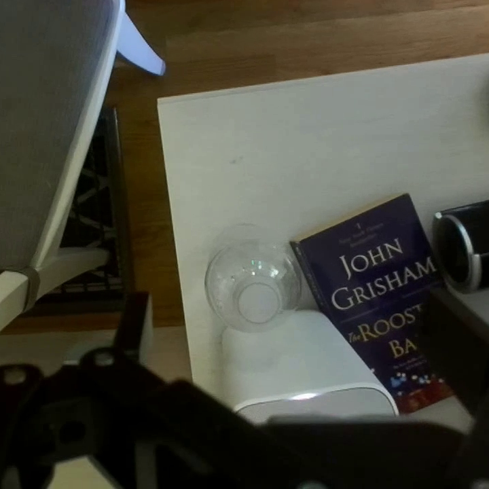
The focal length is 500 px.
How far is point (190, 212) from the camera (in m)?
0.48
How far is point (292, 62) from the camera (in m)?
1.06
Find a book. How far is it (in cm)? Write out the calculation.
Position in the image: (370, 291)
Endpoints: (349, 218), (431, 403)
Size in pixels = sqrt((431 - 349)^2 + (403 - 218)^2) = 202 px
True size: about 18.4 cm
Depth = focal length * true size / size in pixels = 500 * 18.4 / 202 = 45.5 cm
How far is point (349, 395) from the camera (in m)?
0.29
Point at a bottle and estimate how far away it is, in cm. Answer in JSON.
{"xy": [255, 288], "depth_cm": 28.4}
